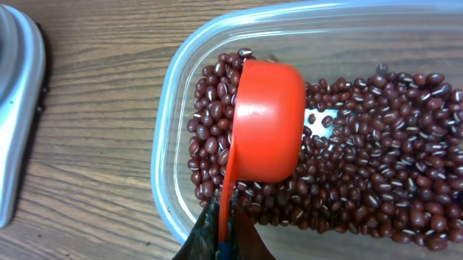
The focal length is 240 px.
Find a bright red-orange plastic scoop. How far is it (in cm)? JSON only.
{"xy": [270, 96], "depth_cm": 9.5}
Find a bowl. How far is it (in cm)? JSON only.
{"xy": [333, 38], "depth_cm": 17.5}
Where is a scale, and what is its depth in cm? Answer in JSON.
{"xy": [22, 40], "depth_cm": 22.4}
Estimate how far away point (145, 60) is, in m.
0.216
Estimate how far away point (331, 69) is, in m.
0.171
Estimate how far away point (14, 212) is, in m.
0.219
